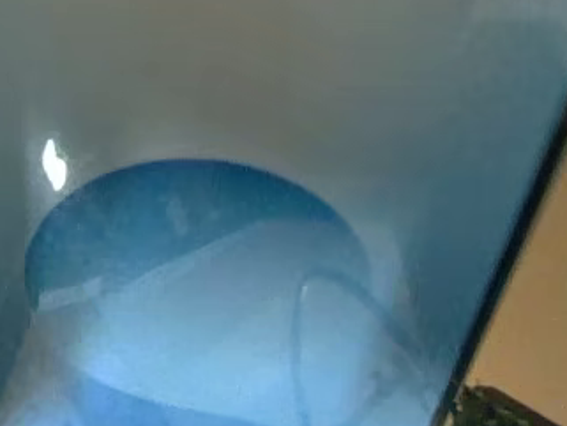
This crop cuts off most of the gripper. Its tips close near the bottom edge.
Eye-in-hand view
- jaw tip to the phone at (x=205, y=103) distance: 0.056 metres.
